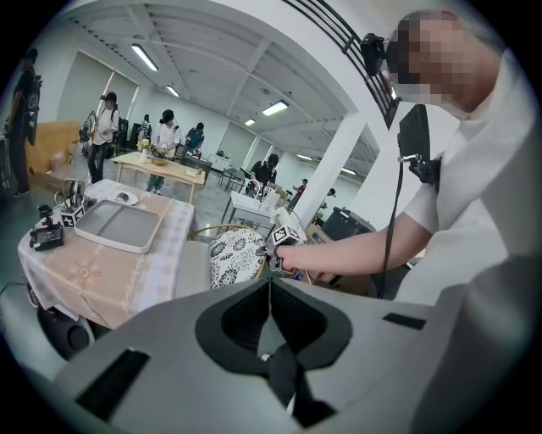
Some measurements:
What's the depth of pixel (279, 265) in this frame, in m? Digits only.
0.419
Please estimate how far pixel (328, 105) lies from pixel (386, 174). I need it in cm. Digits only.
164.1
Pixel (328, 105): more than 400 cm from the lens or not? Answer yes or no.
no
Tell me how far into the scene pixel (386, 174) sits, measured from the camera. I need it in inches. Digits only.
64.1
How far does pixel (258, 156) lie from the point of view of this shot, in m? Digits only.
5.636
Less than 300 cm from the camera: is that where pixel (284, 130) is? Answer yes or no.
no
